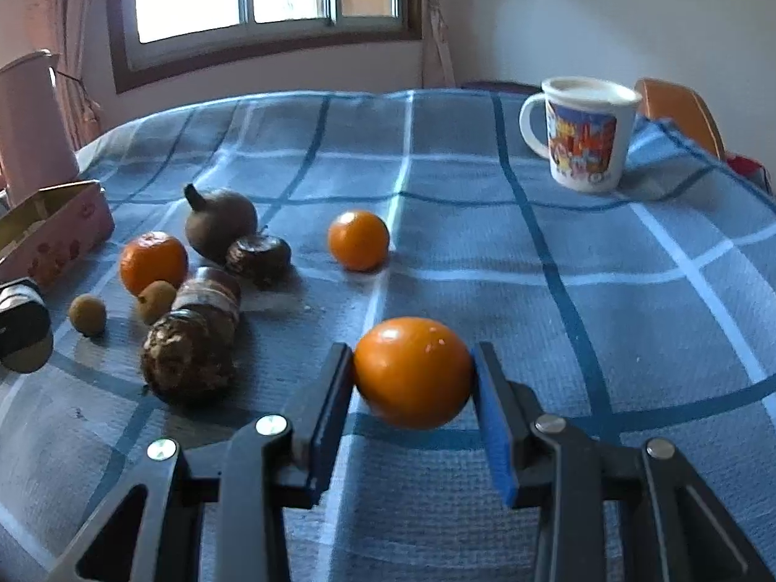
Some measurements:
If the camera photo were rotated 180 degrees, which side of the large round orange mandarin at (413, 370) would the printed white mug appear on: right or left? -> Left
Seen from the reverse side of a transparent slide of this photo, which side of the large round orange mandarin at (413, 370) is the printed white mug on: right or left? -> Left
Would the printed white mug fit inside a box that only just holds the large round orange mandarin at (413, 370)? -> No
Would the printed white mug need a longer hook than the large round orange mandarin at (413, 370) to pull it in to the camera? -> Yes
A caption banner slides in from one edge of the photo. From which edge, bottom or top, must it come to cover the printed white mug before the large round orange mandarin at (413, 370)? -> Top
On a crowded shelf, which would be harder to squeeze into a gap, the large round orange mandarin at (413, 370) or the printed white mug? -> The printed white mug
